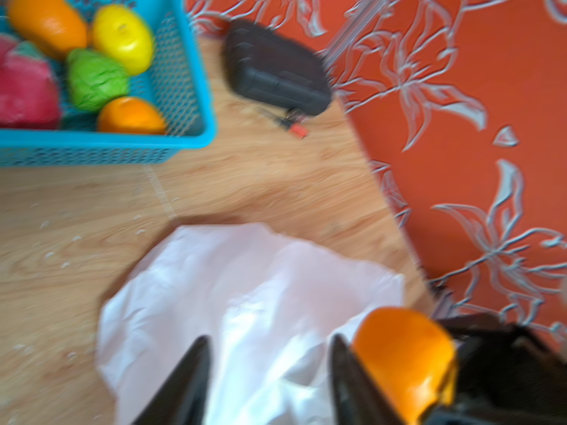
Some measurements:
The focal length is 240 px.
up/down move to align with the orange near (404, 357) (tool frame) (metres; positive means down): 0.05
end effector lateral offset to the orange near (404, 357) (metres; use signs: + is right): 0.08
